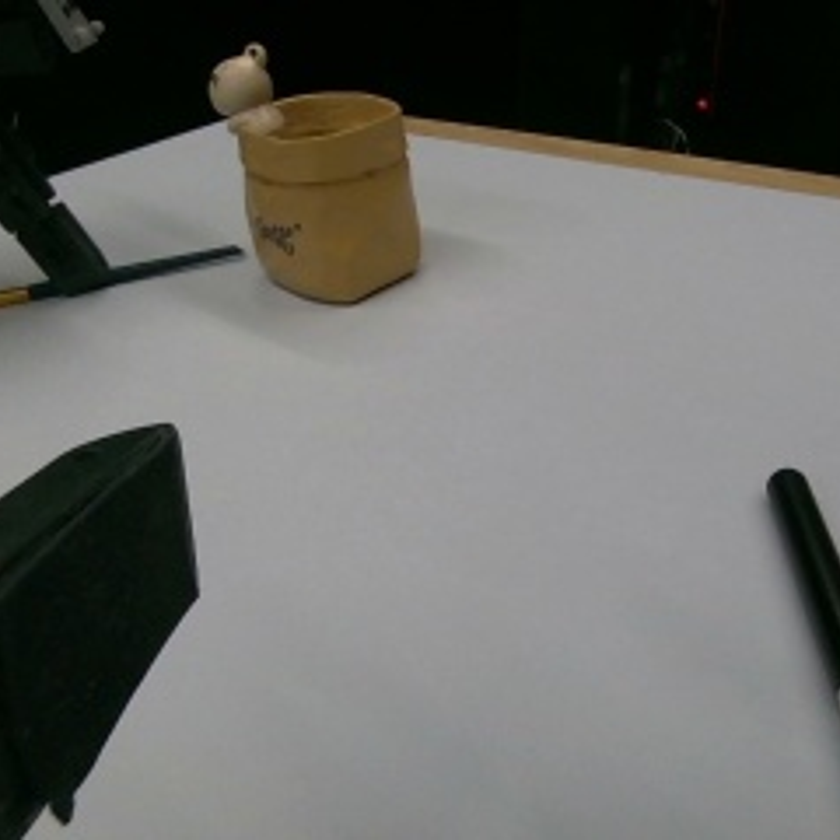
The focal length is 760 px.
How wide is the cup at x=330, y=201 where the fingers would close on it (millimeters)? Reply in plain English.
A gripper closing on the cup at x=330, y=201 needs an opening of about 77 millimeters.
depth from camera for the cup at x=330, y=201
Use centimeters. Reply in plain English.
The camera is separated from the cup at x=330, y=201 by 32.4 centimeters.
